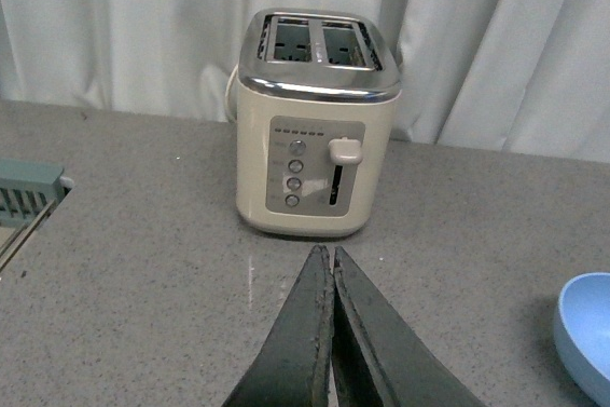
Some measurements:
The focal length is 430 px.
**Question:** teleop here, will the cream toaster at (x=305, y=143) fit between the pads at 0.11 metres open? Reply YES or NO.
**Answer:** NO

